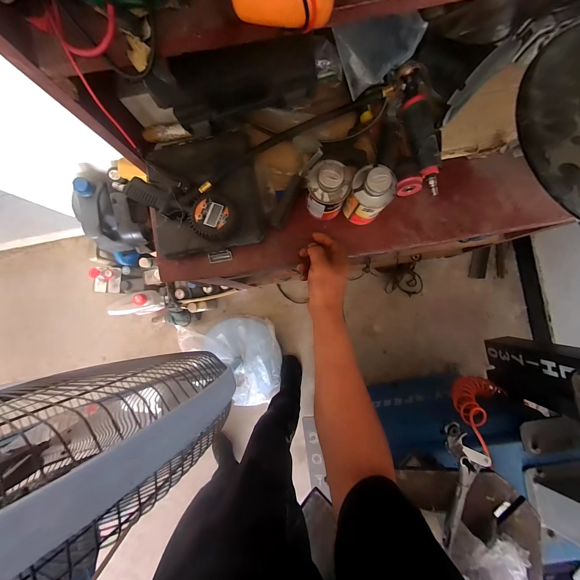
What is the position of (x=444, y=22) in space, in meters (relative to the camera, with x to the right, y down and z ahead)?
(0.261, -0.452, 0.430)

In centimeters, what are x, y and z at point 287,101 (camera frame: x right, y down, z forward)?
(-0.4, -28.5, 38.5)

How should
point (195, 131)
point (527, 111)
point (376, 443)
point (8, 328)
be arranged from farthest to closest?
1. point (8, 328)
2. point (195, 131)
3. point (376, 443)
4. point (527, 111)

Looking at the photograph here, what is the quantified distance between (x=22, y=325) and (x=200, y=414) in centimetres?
168.7

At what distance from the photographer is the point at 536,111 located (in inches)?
9.73

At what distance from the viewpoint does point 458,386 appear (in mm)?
890

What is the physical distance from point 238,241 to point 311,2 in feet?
0.963

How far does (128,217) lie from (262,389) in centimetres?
87.4

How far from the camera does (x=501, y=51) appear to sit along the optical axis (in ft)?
1.228

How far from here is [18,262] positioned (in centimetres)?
126.2

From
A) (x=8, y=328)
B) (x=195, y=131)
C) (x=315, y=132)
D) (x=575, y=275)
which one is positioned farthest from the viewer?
(x=8, y=328)

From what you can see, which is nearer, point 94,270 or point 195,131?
point 195,131

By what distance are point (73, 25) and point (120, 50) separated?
40 mm

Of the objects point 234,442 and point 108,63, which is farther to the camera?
point 234,442

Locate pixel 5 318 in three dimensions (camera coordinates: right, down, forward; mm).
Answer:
(-1428, 145, 1278)

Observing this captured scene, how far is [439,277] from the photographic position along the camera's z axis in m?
1.218

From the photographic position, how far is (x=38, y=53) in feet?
0.886

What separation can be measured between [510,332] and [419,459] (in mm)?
877

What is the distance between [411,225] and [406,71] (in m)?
0.256

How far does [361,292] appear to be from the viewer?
1.200m

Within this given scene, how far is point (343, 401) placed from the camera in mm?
377

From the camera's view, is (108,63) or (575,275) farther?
(575,275)

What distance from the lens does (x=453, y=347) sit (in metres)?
1.215
